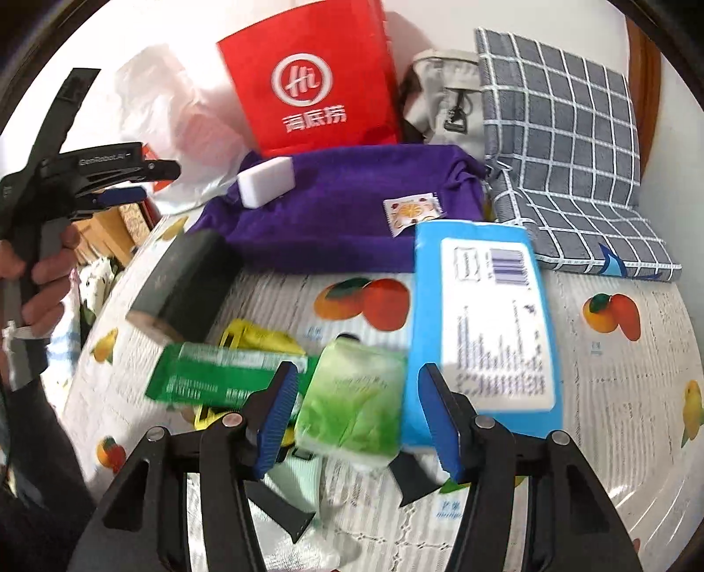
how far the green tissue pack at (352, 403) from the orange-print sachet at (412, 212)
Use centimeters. 21.1 cm
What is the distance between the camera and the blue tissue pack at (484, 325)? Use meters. 0.137 m
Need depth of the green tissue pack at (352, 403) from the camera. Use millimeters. 137 mm
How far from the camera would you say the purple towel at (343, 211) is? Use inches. 12.2 in
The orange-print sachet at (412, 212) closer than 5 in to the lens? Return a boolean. False
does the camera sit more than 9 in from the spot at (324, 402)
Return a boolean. False
